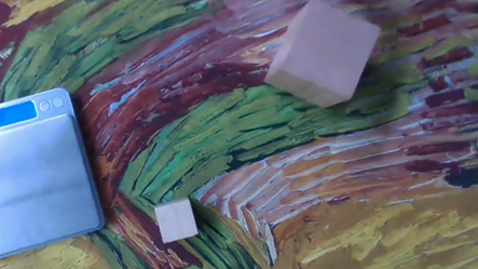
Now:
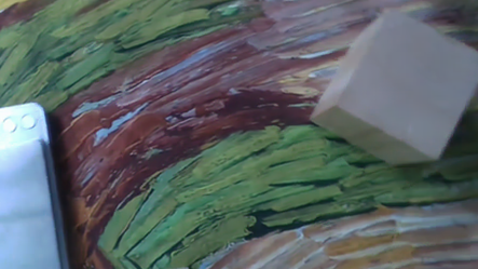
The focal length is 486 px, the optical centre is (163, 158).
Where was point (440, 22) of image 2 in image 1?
[351, 3]
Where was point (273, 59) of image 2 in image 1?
[235, 40]
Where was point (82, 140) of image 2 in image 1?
[99, 113]
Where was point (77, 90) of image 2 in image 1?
[91, 75]
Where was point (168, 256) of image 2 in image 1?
[172, 191]
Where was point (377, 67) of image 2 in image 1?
[306, 40]
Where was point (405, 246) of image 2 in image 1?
[337, 163]
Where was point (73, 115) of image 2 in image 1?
[91, 94]
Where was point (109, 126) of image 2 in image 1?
[119, 100]
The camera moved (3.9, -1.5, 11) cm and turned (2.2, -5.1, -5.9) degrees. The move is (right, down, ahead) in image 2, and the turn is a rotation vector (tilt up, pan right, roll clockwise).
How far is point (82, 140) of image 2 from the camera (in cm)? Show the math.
Match in image 1: (99, 113)
Lens distortion: small
Without the rotation = (99, 113) rotated by (-2.2, 5.1, 5.9) degrees = (147, 128)
Disparity in x = 147 − 82 = 65 px
Pixels from centre = 147 − 163 = -16 px
Depth = (focal length × move right − pixels from centre × move ahead) / disparity = (486 × 3.9 − (-16) × 11) / 65 = (1895.4 − (-176)) / 65 = 2071.4 / 65 = 31.9 cm
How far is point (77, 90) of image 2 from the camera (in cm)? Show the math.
Match in image 1: (91, 75)
Lens distortion: small
Without the rotation = (91, 75) rotated by (-2.2, 5.1, 5.9) degrees = (143, 90)
Disparity in x = 143 − 77 = 66 px
Pixels from centre = 143 − 163 = -20 px
Depth = (focal length × move right − pixels from centre × move ahead) / disparity = (486 × 3.9 − (-20) × 11) / 66 = (1895.4 − (-220)) / 66 = 2115.4 / 66 = 32.1 cm
